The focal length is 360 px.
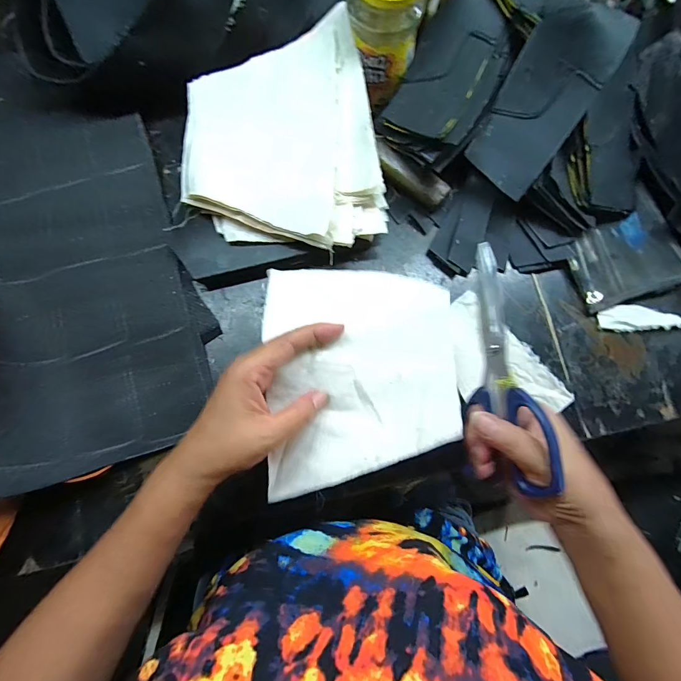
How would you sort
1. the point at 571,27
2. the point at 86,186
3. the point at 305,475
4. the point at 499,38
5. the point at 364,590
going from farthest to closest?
1. the point at 86,186
2. the point at 499,38
3. the point at 571,27
4. the point at 305,475
5. the point at 364,590

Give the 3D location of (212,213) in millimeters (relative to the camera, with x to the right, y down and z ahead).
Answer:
(-138, -137, 392)

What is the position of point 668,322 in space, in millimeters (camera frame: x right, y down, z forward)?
(352, -19, 385)

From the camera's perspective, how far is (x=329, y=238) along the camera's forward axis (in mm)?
365

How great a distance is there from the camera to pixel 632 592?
251 mm

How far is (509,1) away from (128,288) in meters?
0.49

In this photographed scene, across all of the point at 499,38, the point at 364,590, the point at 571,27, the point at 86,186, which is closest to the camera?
the point at 364,590

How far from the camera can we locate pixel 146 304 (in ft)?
1.30

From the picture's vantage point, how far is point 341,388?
0.30 meters

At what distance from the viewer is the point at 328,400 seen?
0.971 ft

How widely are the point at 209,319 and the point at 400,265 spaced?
0.728ft

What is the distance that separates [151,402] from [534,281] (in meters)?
0.43

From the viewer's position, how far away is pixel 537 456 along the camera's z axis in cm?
25.2

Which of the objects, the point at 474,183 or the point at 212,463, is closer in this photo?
the point at 212,463

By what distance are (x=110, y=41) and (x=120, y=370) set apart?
0.33 meters

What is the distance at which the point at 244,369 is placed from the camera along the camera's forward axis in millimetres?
262

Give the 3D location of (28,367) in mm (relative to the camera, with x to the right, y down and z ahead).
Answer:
(-309, 26, 359)

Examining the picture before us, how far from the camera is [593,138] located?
0.36 m

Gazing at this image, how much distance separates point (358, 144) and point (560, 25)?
21.0 centimetres

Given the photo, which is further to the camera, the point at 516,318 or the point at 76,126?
the point at 76,126

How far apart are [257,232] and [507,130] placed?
0.28 meters

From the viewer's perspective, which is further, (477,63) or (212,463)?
(477,63)

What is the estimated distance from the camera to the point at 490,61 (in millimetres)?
370
